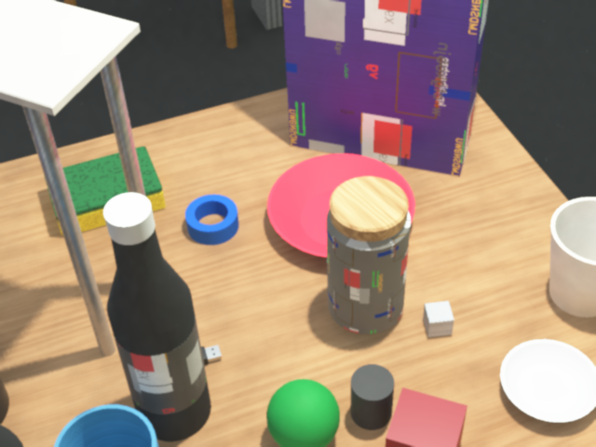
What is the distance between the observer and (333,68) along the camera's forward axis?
34.76 inches

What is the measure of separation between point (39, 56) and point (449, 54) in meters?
0.378

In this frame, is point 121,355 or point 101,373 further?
point 101,373

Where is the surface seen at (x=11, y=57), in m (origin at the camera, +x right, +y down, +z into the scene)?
(-0.190, -0.111, 0.617)

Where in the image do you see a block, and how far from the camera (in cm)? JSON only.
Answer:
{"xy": [438, 318], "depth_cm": 78.3}

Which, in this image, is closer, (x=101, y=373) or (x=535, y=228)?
(x=101, y=373)

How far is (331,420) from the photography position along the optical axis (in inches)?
27.31

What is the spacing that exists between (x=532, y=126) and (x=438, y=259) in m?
1.394

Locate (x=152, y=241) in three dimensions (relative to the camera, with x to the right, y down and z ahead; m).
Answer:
(-0.094, 0.012, 0.600)

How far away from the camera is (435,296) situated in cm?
82.7

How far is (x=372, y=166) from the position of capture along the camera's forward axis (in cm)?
91.7

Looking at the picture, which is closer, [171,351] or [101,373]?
[171,351]

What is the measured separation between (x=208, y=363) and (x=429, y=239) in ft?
0.797

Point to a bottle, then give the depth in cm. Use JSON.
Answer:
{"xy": [155, 325], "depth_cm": 63.2}

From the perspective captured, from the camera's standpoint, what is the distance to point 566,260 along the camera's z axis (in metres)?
0.758

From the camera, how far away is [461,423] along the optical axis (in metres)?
0.679

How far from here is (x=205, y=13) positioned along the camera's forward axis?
2.530 metres

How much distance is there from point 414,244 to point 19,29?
1.346ft

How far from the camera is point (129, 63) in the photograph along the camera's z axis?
93.78 inches
